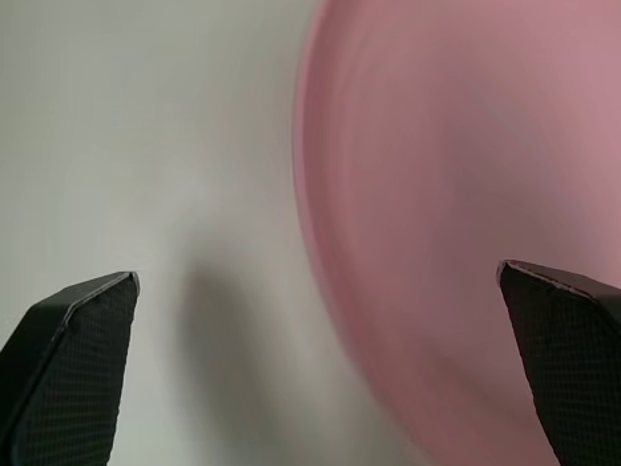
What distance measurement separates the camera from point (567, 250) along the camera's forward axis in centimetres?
14.6

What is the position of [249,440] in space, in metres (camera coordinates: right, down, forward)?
(-0.014, 0.049, 0.121)

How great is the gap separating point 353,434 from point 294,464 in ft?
0.051

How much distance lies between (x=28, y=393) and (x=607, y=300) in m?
0.076

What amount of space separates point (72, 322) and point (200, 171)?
2.75 inches

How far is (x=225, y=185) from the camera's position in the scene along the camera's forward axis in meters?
0.133

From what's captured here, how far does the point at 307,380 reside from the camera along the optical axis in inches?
5.00

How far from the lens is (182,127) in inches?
5.31

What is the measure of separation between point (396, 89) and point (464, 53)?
0.025 m

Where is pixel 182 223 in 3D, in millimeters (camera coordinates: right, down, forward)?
(-32, -3, 129)

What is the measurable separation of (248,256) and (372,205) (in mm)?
35

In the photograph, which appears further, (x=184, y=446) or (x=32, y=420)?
(x=184, y=446)

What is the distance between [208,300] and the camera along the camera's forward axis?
0.126 meters

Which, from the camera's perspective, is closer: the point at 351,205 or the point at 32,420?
the point at 32,420

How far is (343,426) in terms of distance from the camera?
12.6cm

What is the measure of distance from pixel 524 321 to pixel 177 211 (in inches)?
3.23

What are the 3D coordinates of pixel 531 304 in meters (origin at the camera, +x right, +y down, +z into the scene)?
(0.037, 0.012, 0.091)

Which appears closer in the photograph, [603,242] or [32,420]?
[32,420]

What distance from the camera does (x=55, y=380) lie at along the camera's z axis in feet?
0.205

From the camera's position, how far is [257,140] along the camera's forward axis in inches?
5.37

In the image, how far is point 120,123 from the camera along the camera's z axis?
13.3cm
